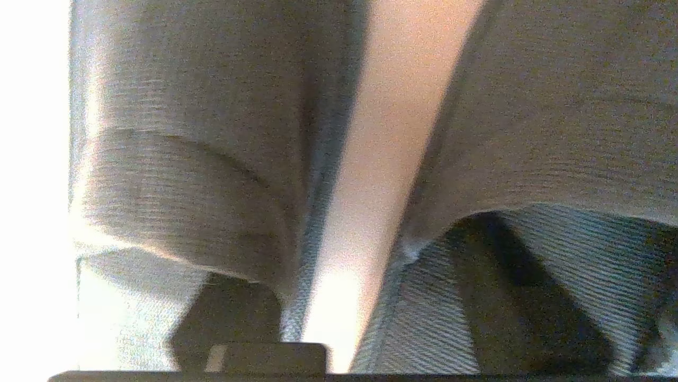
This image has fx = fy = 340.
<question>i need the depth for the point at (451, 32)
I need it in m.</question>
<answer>Approximately 0.119m</answer>
